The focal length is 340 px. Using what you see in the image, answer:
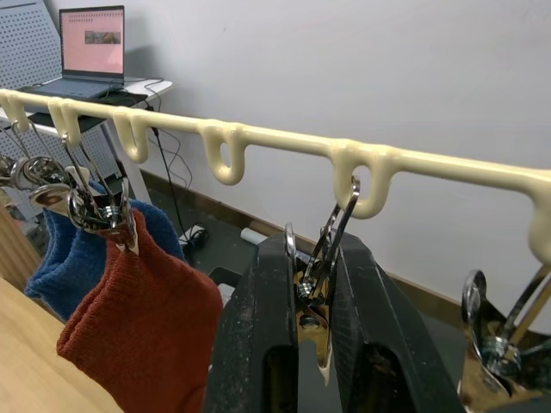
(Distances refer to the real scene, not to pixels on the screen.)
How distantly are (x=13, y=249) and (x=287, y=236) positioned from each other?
0.480 m

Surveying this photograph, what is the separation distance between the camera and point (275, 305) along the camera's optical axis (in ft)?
0.219

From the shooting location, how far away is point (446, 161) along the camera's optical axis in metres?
0.076

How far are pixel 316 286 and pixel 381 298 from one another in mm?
21

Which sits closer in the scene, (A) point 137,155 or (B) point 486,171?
(B) point 486,171

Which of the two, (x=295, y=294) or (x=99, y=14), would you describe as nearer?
(x=295, y=294)

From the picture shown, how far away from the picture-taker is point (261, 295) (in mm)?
69

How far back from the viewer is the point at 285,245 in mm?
86

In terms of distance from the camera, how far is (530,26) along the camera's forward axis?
1.900 ft

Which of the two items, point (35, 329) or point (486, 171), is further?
point (35, 329)

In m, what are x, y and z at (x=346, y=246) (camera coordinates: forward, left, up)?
(0.084, -0.018, -0.011)

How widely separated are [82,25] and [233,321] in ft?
4.321

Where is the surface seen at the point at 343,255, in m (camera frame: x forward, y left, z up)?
(0.081, -0.016, -0.013)

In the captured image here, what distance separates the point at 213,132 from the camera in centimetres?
9.9

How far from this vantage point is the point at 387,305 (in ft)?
0.219

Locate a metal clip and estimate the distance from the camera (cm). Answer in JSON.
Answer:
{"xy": [307, 290], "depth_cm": 8.6}

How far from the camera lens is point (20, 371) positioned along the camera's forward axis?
0.323 m

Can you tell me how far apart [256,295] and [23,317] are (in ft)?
1.399
